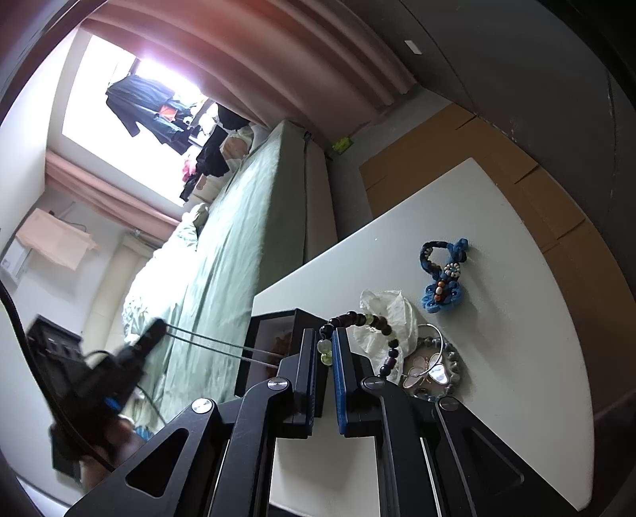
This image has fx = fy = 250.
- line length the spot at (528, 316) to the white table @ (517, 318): 0.4 in.
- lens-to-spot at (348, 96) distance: 46.9 in.
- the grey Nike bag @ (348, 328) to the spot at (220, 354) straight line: No grey Nike bag in view.
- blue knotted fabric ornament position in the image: (441, 274)
